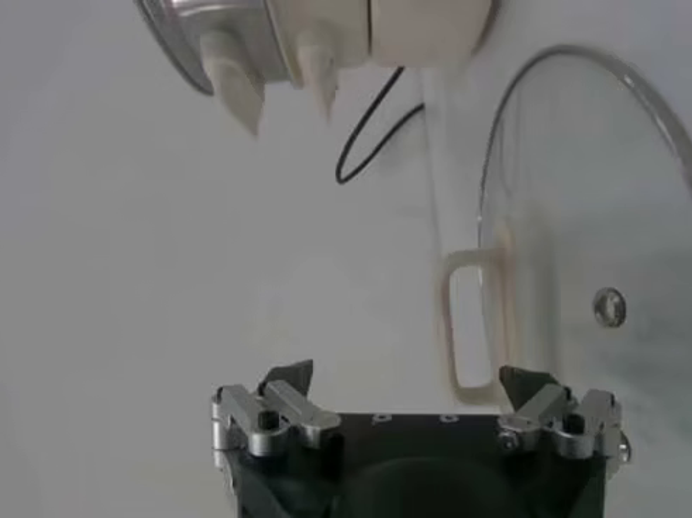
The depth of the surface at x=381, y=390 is 62.0cm.
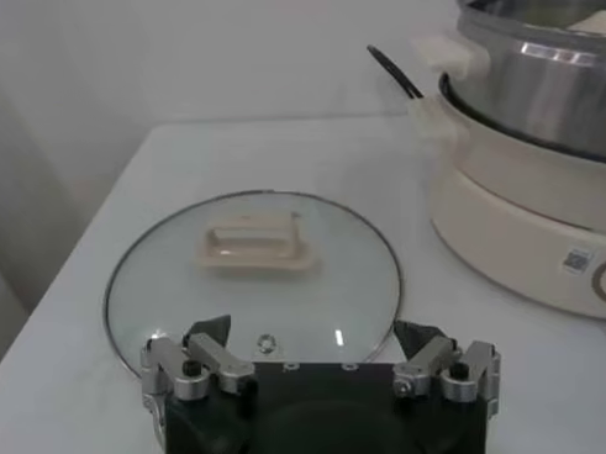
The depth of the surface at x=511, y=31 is 27.4cm.
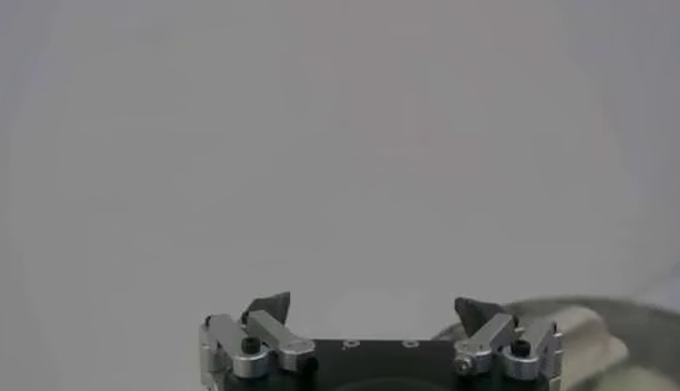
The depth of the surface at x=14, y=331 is 49.2cm.
